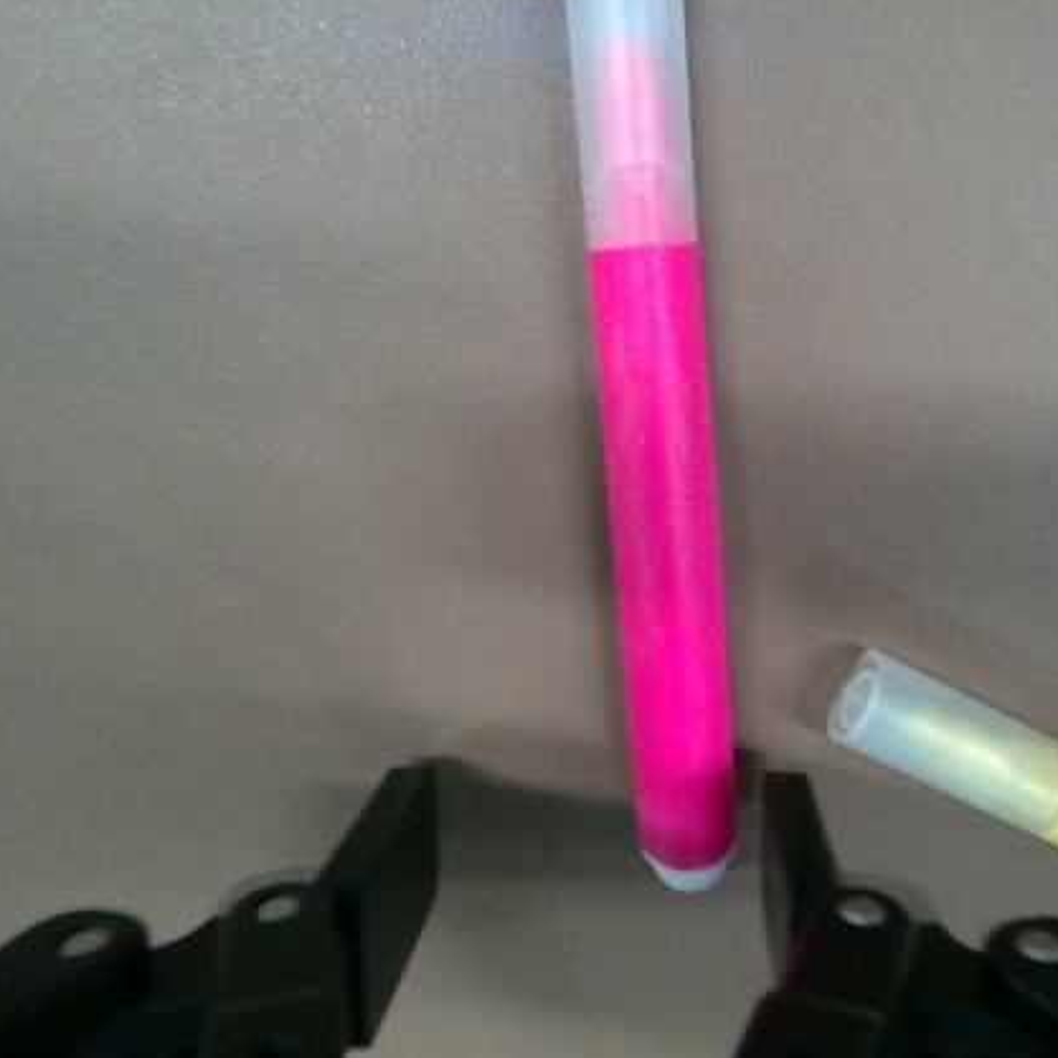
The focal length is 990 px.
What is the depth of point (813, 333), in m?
0.14
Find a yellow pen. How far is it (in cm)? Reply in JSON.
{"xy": [899, 716], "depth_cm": 14.6}
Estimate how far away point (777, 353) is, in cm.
14.4
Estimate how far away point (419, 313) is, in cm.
14.2
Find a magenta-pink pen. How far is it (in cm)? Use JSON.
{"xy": [627, 31], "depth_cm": 12.5}
